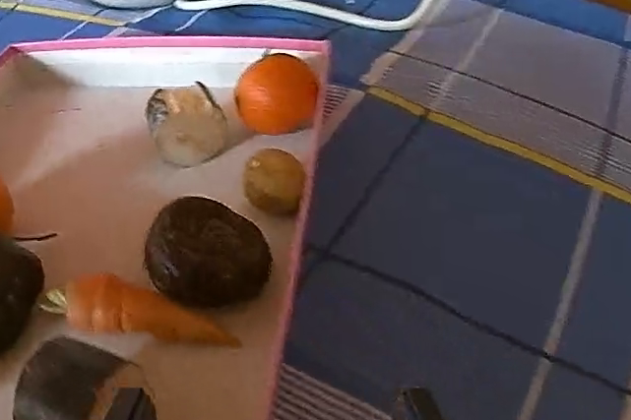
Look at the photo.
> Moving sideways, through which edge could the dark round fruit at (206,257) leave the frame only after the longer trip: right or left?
Right
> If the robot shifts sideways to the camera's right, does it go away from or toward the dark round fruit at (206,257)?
Away from
